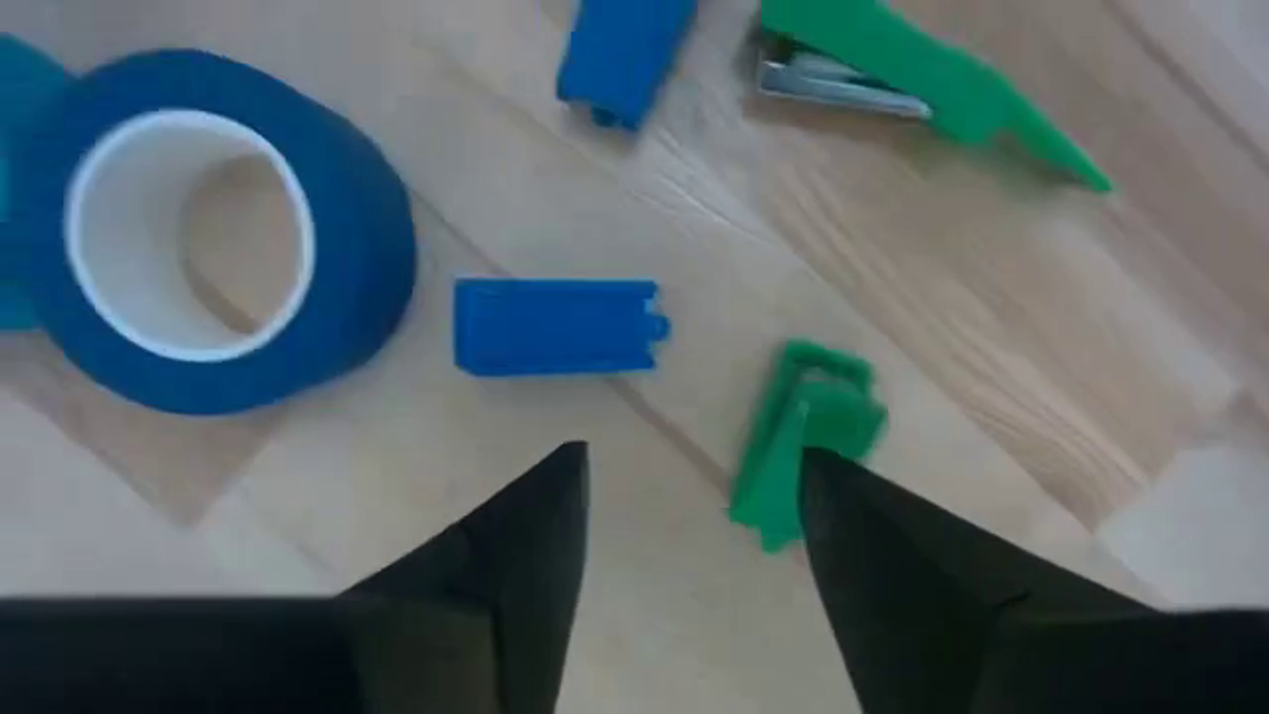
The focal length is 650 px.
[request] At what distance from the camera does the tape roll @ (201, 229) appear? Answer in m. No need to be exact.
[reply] 0.13 metres
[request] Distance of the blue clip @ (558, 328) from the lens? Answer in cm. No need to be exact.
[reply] 11 centimetres
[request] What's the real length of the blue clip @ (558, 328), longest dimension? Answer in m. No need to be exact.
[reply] 0.04 metres
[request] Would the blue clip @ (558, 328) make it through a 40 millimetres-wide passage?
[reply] yes
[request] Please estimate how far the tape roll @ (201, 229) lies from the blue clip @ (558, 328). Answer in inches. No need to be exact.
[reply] 3 inches
